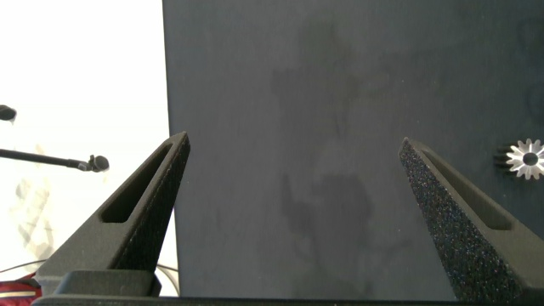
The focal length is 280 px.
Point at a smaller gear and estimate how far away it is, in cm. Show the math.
Pixel: (522, 160)
Edge pixels: (521, 142), (521, 176)
Apparent size = 176 - 142 = 34 px
Physical size ≈ 4.2 cm
Depth = focal length * physical size / apparent size = 280 * 4.2 / 34 = 34.6 cm
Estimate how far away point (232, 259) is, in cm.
44.3
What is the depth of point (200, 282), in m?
0.454
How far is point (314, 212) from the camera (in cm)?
41.8
